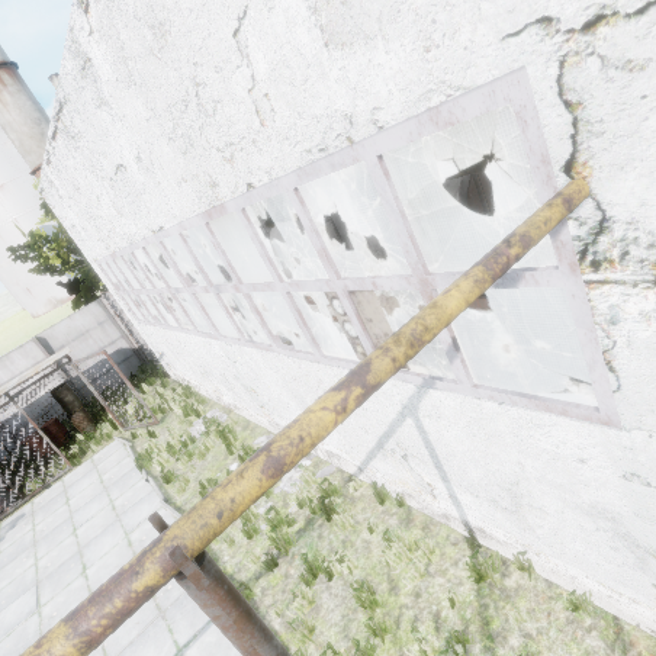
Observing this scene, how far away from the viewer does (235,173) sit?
5.23 metres

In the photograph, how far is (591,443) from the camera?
3.57m

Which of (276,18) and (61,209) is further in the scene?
(61,209)

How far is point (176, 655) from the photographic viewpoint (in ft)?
21.9

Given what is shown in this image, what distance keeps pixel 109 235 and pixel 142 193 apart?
4447 millimetres

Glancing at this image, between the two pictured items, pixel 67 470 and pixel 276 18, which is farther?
pixel 67 470

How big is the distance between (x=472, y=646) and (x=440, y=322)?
15.8 feet

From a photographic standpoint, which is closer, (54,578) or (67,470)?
(54,578)

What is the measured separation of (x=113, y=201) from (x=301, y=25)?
7507 mm

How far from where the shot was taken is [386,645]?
5456mm

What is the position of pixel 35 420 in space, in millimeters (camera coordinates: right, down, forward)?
(-12091, 3849, 18940)

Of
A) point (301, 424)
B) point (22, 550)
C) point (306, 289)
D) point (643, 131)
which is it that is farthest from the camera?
point (22, 550)

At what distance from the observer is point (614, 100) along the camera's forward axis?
2224 mm

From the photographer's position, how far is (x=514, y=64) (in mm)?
2457

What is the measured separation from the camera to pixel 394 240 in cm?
1188

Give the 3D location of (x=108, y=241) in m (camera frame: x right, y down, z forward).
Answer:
(-5.80, -2.24, 12.26)

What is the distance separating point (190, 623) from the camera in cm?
709

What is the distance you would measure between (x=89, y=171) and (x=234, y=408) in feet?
22.1

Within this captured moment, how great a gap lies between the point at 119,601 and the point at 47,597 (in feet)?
35.4

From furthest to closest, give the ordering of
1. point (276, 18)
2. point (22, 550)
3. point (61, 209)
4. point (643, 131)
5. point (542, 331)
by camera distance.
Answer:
point (61, 209)
point (22, 550)
point (542, 331)
point (276, 18)
point (643, 131)

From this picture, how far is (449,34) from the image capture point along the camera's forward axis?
262cm

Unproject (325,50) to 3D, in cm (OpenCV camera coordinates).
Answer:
(-2, -193, 331)

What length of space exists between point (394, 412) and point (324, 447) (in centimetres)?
335
